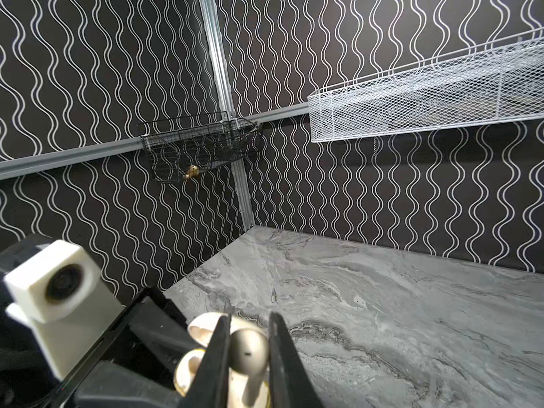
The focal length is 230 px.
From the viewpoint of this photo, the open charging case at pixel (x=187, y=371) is 4.7 in away.
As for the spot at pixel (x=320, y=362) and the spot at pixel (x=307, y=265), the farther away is the spot at pixel (x=307, y=265).
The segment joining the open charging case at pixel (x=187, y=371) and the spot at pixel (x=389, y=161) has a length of 26.1 in.
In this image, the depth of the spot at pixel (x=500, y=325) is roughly 16.8 in.
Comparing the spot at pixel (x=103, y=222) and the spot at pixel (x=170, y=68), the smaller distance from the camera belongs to the spot at pixel (x=103, y=222).
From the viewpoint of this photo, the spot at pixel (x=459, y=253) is 24.5 in away.
